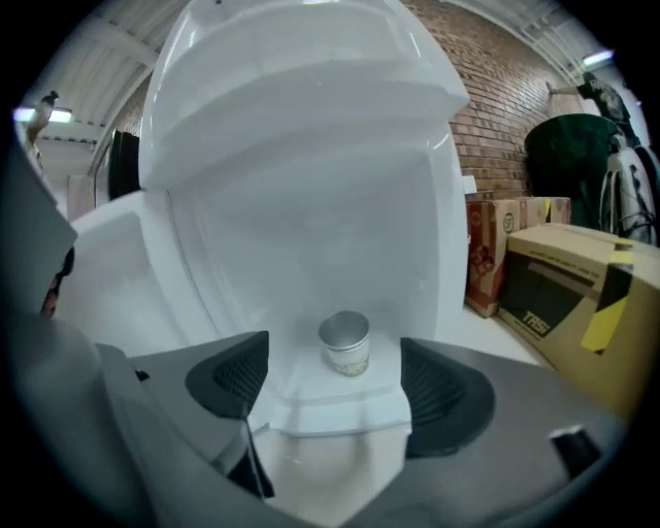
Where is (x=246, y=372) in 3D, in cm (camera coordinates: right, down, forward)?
(-3.8, 5.1, 5.7)

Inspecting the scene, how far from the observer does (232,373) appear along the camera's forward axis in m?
0.047

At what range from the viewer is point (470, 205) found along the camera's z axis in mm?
298

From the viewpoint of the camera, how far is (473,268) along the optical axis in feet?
1.071

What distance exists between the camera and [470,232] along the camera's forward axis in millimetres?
312

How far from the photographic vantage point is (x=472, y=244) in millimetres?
315

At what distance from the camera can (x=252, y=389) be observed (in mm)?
57

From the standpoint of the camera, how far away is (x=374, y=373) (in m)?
0.272

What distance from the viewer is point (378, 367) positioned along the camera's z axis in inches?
10.95

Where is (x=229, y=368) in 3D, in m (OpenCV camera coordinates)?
(-0.039, 0.041, 0.046)

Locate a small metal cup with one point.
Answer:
(344, 344)
